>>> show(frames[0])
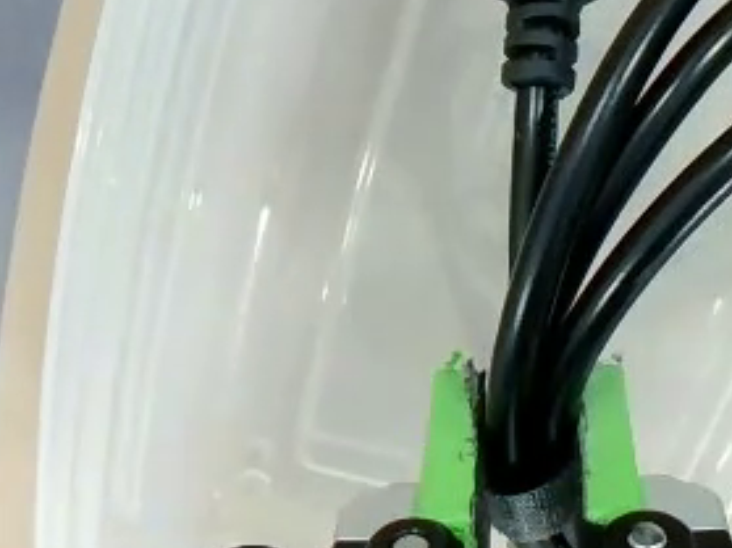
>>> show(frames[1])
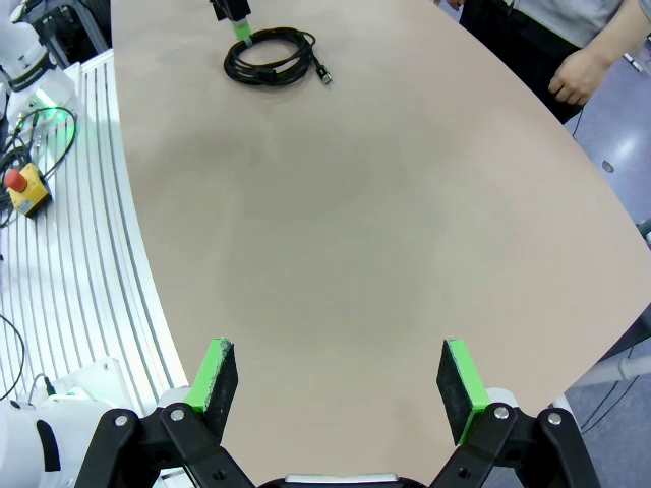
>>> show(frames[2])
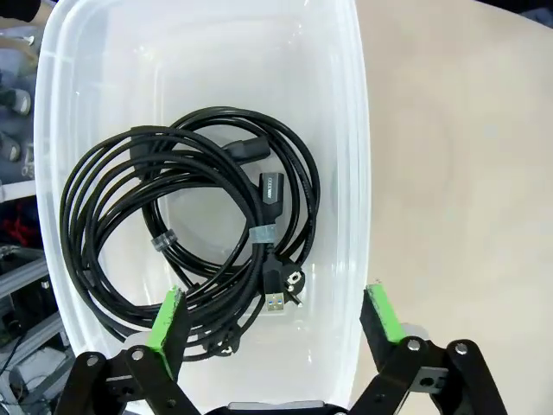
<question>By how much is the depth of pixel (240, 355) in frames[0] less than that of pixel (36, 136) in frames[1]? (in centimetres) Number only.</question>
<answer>41</answer>
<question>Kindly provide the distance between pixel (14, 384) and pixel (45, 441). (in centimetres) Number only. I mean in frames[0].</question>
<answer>15</answer>
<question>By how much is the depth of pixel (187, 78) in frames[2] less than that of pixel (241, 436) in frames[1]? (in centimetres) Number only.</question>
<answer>6</answer>
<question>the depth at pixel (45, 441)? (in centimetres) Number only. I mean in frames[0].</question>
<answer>13</answer>
